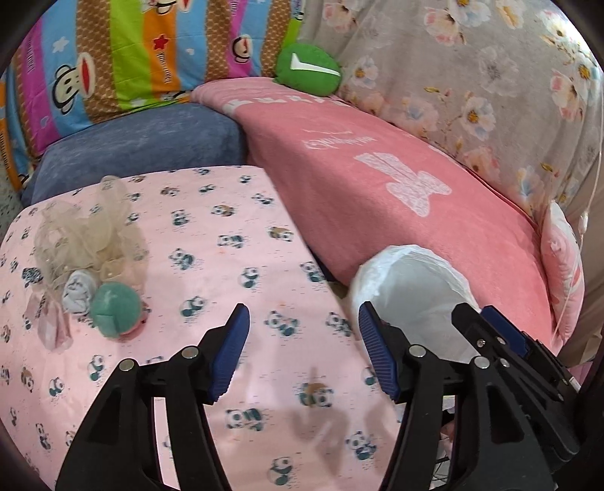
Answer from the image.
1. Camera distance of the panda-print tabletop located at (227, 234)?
Approximately 32.3 cm.
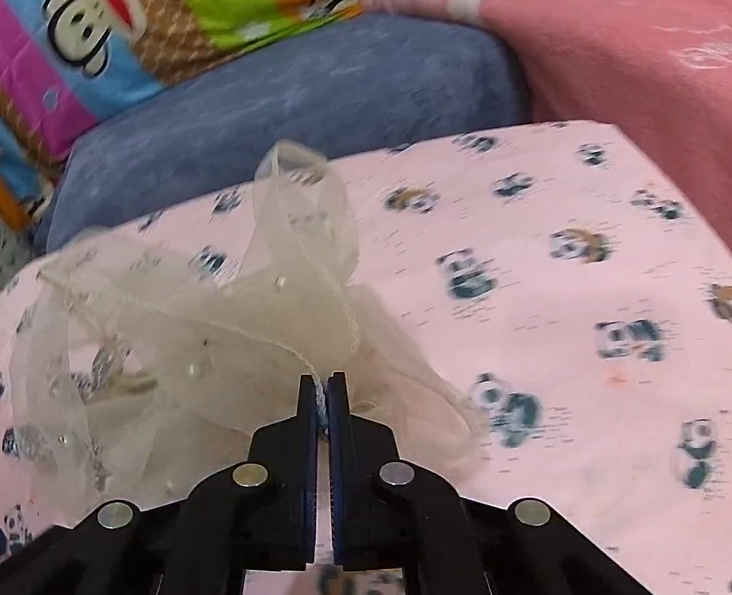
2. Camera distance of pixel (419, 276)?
Approximately 24.0 cm.
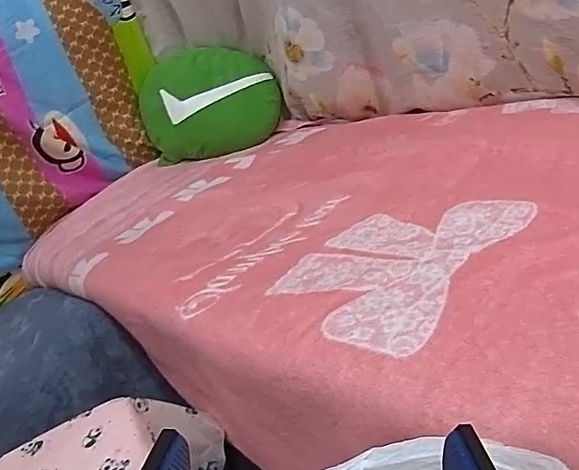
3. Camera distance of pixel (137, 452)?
Approximately 47.7 cm.
